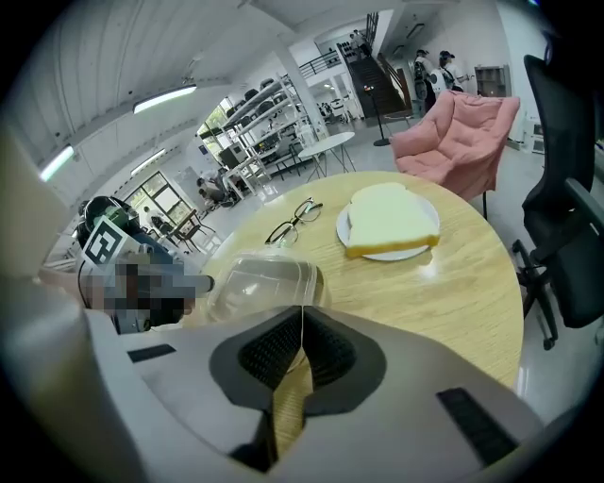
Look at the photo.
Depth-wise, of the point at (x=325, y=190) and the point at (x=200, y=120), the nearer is the point at (x=325, y=190).
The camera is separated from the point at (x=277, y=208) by 40 centimetres.
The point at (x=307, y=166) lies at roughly 295 centimetres from the camera.
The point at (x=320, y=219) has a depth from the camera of 28 centimetres.
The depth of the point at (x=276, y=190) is 280 centimetres.
